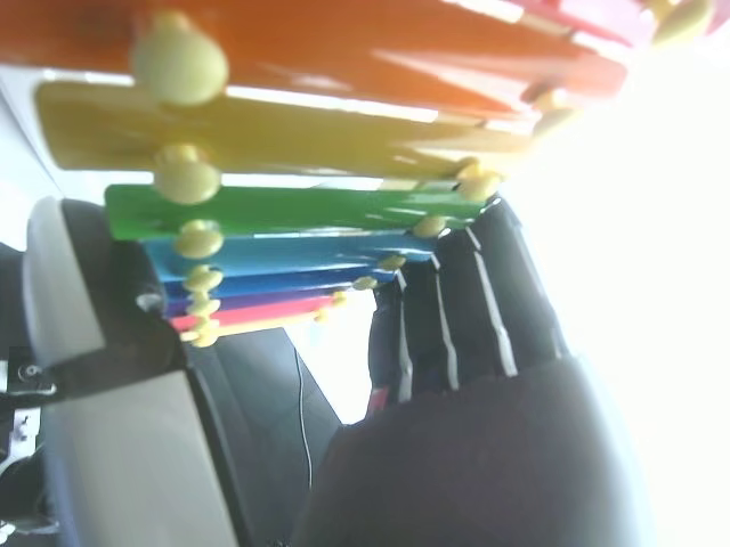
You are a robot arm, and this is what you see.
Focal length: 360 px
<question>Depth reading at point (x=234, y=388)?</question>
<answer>58.4 cm</answer>
